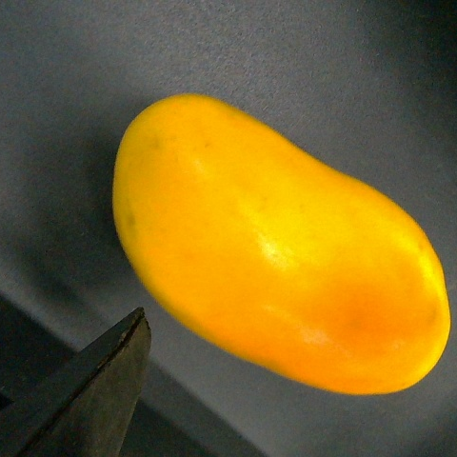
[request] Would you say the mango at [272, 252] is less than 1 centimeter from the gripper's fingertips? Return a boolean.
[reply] false
